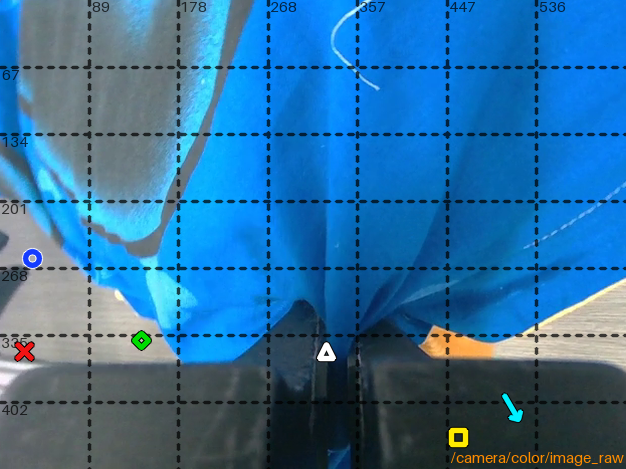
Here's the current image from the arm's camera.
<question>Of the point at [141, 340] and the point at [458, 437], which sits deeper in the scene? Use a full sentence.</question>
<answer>As for the point at [141, 340] and the point at [458, 437], the farther away is the point at [141, 340].</answer>
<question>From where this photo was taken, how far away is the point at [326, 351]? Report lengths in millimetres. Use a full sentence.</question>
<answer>The camera is separated from the point at [326, 351] by 85 millimeters.</answer>
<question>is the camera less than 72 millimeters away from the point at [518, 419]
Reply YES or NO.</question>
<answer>YES</answer>
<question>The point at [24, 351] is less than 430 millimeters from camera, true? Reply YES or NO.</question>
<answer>NO</answer>
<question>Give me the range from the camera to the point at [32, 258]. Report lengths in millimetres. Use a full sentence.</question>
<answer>From the lens, the point at [32, 258] is about 584 millimeters away.</answer>
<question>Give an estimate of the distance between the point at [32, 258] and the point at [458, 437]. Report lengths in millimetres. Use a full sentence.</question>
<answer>Measured in 3D, the distance from the point at [32, 258] to the point at [458, 437] is 665 millimeters.</answer>
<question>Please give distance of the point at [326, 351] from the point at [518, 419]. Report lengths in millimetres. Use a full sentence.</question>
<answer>The real-world distance between the point at [326, 351] and the point at [518, 419] is approximately 57 millimeters.</answer>
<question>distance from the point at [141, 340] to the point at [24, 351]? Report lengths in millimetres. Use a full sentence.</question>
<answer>The straight-line distance between the point at [141, 340] and the point at [24, 351] is 240 millimeters.</answer>
